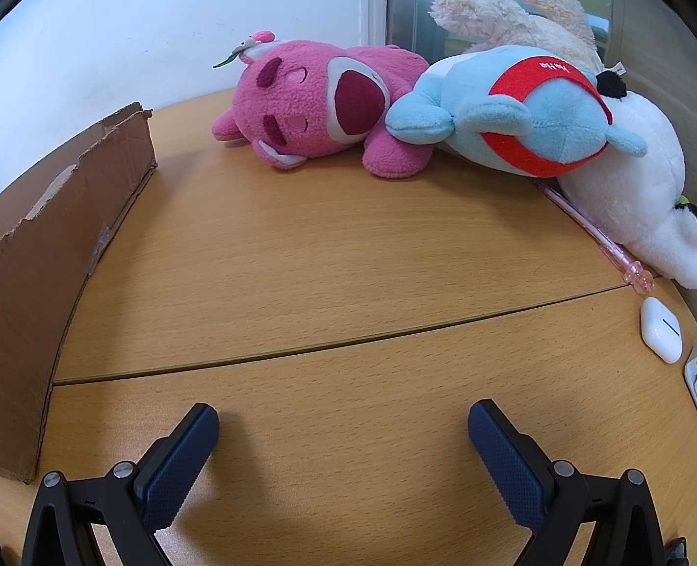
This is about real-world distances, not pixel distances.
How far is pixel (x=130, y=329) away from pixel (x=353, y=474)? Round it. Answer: Estimated: 15 cm.
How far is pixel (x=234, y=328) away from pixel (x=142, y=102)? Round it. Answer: Estimated: 89 cm.
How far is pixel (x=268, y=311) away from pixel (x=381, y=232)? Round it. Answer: Estimated: 9 cm.
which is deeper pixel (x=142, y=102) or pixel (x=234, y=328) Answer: Pixel (x=142, y=102), by depth.
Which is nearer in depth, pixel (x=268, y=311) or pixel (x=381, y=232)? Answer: Pixel (x=268, y=311) is nearer.
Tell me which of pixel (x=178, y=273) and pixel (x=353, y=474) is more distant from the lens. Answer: Pixel (x=178, y=273), it's more distant.
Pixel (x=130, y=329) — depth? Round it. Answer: Around 15 cm.
